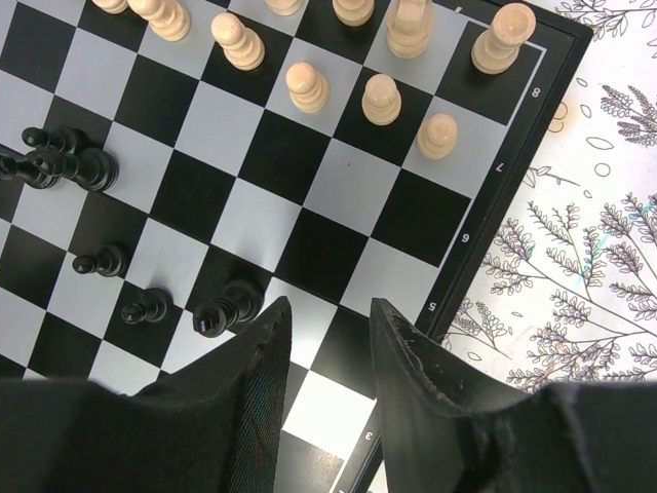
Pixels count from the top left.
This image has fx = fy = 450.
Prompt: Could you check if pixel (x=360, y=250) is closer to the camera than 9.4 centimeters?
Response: Nope

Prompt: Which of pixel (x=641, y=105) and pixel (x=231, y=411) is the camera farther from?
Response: I think pixel (x=641, y=105).

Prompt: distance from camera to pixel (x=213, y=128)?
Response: Close to 19.3 centimeters.

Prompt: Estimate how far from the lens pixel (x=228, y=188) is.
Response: Looks like 19.4 centimeters.

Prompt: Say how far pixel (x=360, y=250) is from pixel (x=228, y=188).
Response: 6.3 centimeters or so.

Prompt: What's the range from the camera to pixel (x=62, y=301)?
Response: 21.0 centimeters or so.

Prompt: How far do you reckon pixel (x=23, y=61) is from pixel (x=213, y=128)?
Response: About 9.7 centimeters.

